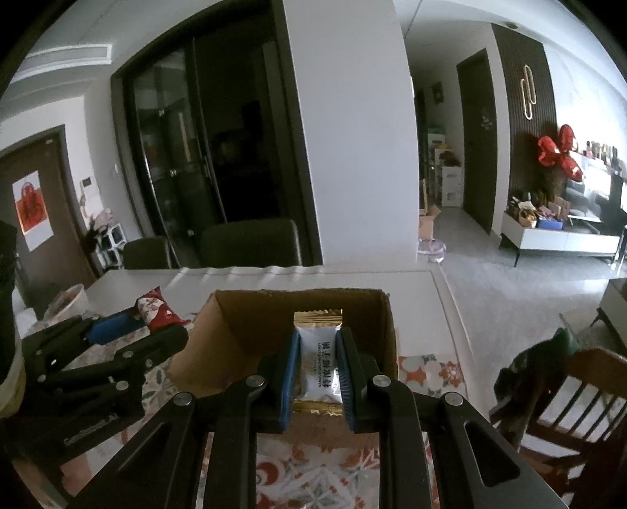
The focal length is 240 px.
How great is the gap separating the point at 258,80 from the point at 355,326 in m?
1.543

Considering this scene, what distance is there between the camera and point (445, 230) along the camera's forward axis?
2.392m

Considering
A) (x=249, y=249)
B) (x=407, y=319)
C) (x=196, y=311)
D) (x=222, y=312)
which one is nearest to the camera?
(x=222, y=312)

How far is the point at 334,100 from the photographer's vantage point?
39.48 inches

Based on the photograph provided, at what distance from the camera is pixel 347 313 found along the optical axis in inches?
11.63

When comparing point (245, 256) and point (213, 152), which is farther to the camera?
point (213, 152)

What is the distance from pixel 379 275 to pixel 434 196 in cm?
320.4

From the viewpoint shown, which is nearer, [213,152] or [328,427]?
[328,427]

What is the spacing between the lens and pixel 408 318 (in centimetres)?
42.6

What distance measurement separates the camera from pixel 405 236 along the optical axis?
1342 mm

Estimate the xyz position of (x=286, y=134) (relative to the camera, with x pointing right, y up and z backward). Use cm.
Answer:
(-18.0, 78.9, -124.9)

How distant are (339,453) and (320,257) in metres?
1.302

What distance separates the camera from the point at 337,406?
0.103 meters

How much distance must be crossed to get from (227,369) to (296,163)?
1190 millimetres

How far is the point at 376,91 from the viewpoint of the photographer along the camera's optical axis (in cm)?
94.1

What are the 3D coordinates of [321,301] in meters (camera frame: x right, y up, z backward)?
(0.004, -0.039, -0.292)

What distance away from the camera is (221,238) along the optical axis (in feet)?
2.460

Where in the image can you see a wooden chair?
[568, 407]
